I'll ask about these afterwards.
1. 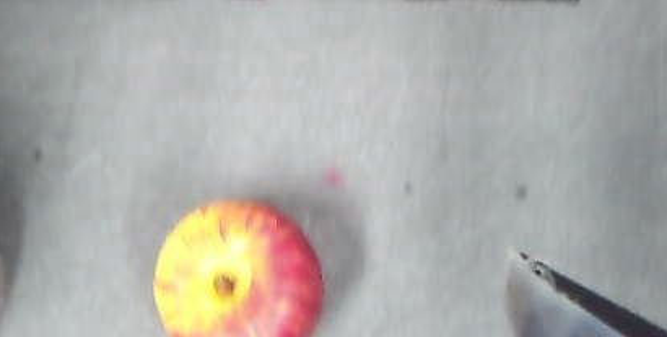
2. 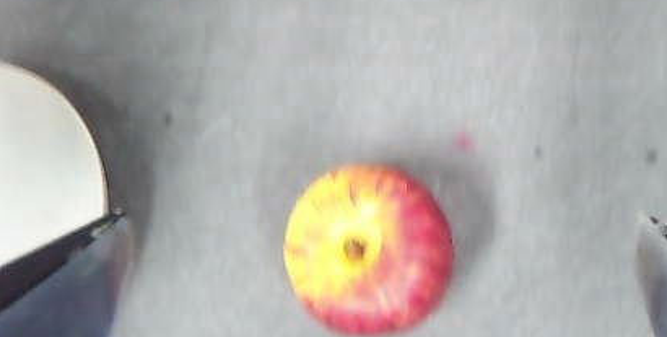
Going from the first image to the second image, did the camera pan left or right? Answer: Left.
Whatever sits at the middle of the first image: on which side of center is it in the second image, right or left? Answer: Right.
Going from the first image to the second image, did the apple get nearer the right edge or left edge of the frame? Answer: Right edge.
